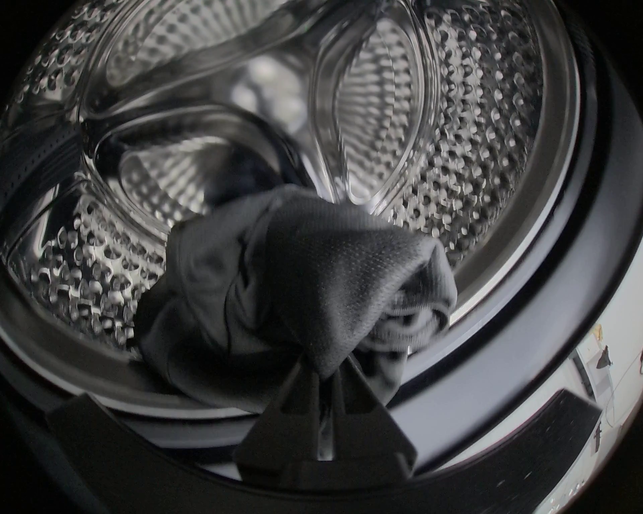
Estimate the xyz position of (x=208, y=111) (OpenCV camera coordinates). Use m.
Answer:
(-0.120, -0.154, 0.131)

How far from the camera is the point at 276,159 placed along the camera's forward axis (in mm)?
196

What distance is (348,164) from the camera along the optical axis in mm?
235

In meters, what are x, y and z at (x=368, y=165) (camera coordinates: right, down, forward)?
(0.076, -0.148, 0.258)

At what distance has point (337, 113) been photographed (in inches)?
6.72

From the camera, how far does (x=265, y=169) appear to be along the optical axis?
20.5 cm

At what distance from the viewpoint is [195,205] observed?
0.685ft

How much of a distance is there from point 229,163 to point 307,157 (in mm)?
101

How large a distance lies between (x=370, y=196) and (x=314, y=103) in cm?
19.1

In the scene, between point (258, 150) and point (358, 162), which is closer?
point (258, 150)

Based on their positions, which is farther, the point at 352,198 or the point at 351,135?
the point at 352,198

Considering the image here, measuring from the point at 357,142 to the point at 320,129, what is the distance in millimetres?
64

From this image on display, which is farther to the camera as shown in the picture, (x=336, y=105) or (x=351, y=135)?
(x=351, y=135)

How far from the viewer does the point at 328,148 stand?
0.657 feet

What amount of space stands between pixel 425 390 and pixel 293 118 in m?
0.66

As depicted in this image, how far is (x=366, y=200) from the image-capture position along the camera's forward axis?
30.7 centimetres

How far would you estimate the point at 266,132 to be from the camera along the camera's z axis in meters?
0.17
